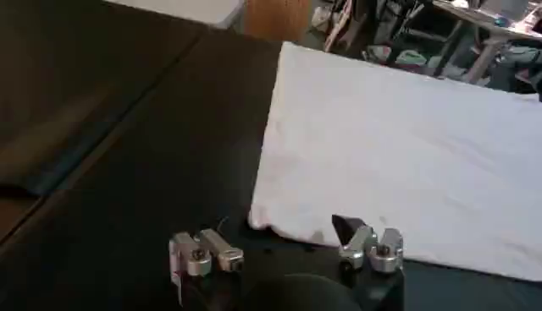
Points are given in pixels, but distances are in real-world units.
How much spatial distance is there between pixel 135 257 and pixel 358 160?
0.241 meters

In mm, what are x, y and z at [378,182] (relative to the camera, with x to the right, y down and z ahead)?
(115, 29, 295)

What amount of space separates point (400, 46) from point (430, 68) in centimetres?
169.9

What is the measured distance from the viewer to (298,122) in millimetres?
361

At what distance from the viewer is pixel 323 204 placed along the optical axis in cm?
25.4

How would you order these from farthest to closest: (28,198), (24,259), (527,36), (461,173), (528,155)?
(527,36)
(528,155)
(461,173)
(28,198)
(24,259)

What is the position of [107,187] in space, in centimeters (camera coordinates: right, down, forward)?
(-13.6, 2.6, 23.4)

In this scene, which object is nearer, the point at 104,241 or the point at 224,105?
the point at 104,241

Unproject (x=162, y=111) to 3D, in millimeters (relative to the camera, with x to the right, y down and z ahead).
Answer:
(-127, -52, 330)

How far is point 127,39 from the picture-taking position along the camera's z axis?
0.472 meters

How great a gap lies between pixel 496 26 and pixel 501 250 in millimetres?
1690

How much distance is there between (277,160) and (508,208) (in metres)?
0.255

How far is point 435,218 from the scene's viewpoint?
0.883 feet

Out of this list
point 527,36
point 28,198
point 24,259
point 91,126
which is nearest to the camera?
point 24,259

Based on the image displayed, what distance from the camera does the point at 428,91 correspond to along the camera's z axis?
52.4cm

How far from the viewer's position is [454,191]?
306 millimetres

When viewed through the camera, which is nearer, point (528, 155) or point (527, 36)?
point (528, 155)

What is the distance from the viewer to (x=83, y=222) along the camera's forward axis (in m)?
0.205

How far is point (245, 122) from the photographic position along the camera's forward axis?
34.3 centimetres

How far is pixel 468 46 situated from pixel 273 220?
344.3 centimetres

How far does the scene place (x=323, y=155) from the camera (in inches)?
12.47

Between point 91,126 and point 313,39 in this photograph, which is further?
point 313,39

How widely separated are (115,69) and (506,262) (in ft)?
1.620
